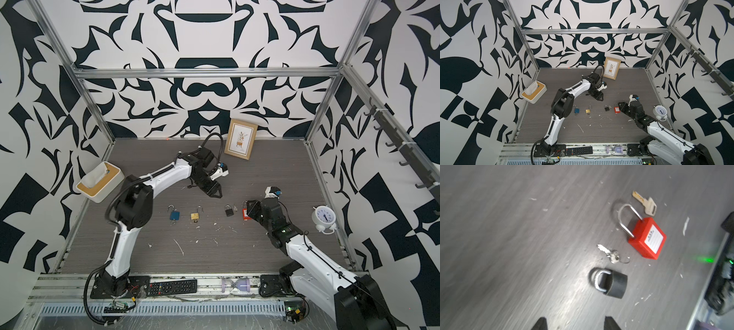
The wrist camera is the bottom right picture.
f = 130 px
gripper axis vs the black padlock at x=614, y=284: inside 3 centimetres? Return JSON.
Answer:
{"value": false}
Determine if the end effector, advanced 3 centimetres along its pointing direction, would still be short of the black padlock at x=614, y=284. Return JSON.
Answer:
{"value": true}
